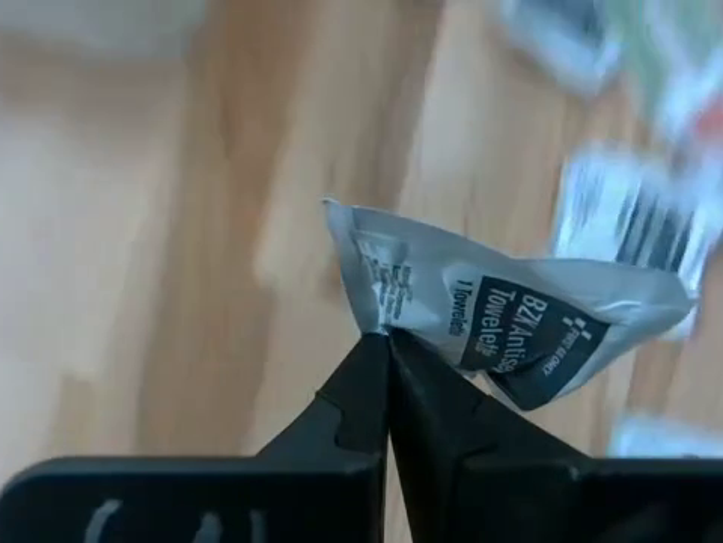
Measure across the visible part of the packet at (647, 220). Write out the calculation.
Real size ≈ 5.3 cm
Endpoints: (560, 195), (718, 241)
Size in the image = √((718 − 560)² + (241 − 195)²) = 165 px
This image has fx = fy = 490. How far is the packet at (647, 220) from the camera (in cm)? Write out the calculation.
Depth = focal length × real size / size in the image = 490 × 5.3 / 165 = 15.7 cm
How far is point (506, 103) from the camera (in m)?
0.169
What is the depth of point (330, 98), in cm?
17.3
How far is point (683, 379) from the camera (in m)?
0.157
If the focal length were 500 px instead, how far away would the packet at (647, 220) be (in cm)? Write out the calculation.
Depth = focal length × real size / size in the image = 500 × 5.3 / 165 = 16.1 cm
